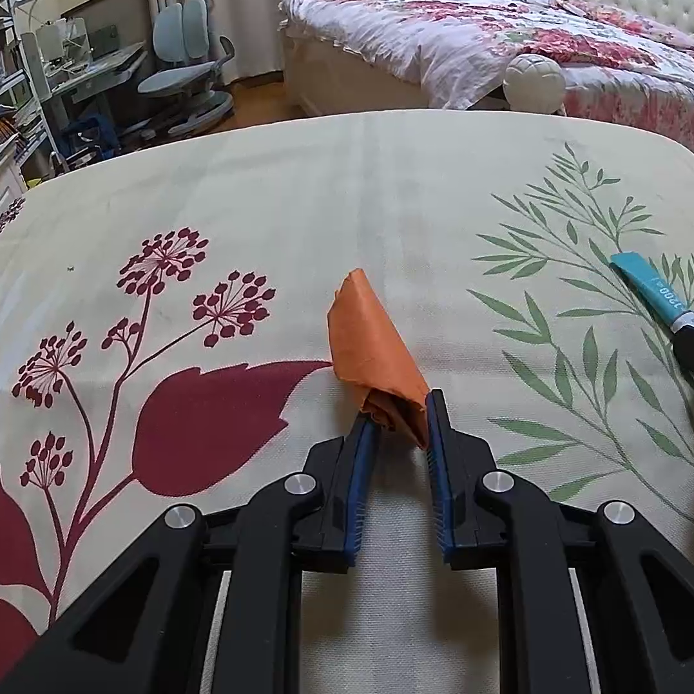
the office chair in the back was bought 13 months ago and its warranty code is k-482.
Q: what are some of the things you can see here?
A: gripper, folded orange thing, blue tube, tablecloth, chair, bed
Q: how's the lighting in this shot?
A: soft indoor light, fairly even
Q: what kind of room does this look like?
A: it looks like a bedroom with a desk area off to one side.
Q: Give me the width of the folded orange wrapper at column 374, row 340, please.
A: 1.9 cm
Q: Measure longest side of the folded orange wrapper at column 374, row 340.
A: 5.1 cm
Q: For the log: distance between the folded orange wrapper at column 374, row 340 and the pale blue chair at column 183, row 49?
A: 250.5 cm
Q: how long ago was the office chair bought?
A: the office chair was bought 13 months ago.
